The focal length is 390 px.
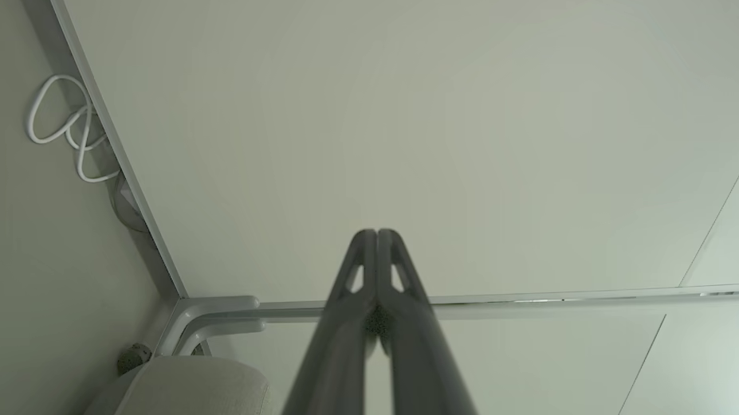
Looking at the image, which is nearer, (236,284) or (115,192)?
(115,192)

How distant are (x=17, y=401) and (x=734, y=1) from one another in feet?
4.074

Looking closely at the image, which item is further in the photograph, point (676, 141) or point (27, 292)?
point (676, 141)

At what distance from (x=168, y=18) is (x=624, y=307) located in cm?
108.8

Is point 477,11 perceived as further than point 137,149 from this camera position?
No

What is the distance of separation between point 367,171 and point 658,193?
1.908 ft

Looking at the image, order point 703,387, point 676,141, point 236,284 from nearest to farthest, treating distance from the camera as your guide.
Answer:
point 676,141, point 236,284, point 703,387

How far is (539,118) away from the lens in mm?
673

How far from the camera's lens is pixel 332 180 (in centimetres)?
75.2

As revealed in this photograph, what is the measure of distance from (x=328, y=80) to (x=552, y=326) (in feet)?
2.539

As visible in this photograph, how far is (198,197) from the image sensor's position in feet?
2.555

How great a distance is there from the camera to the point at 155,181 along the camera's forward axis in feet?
2.495

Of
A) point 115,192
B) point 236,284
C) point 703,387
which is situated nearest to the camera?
point 115,192

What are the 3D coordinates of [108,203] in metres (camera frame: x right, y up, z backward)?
(-0.523, 0.008, -0.793)

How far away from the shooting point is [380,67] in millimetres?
637

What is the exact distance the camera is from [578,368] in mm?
1009

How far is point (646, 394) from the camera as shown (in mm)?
1036

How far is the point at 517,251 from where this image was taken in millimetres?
834

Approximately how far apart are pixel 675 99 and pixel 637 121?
0.068 meters

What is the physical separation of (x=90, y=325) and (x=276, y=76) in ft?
1.876

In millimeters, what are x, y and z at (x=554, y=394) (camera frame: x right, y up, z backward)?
(531, -538, -1072)

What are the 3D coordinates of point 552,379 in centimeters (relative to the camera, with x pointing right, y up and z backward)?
(50.6, -47.6, -103.4)

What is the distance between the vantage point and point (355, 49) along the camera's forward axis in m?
0.623
